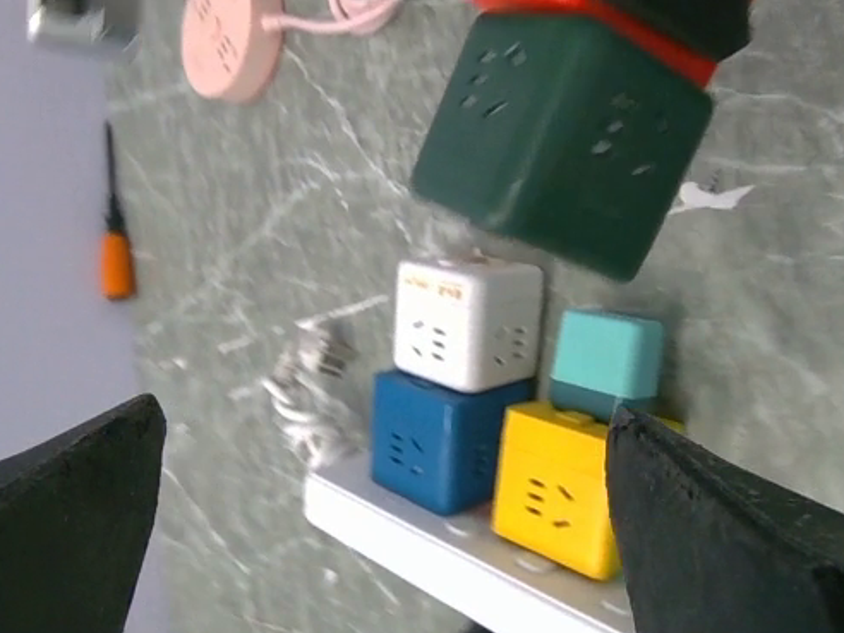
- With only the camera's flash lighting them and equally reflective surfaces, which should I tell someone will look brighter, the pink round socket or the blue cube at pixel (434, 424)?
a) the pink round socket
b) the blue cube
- b
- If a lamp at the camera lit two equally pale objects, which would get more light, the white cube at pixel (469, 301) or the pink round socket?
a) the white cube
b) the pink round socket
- a
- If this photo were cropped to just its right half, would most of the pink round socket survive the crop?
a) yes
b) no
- b
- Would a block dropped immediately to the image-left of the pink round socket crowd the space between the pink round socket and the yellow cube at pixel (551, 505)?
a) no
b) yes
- a
